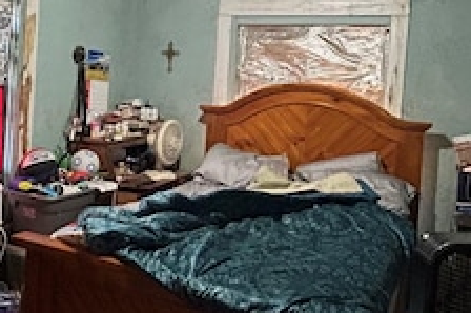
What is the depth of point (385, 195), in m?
3.236
